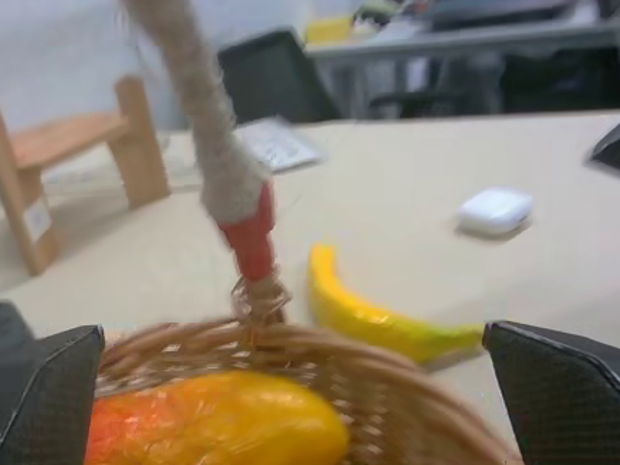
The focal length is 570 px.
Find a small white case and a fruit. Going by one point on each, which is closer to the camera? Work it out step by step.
Small white case: at (497, 212), depth ≈ 44.6 cm
Fruit: at (337, 307), depth ≈ 38.3 cm
Compare the depths: 38.3 < 44.6
Closer to the camera: fruit
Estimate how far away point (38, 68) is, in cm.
82.8
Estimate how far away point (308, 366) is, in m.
0.22
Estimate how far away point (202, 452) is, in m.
0.19
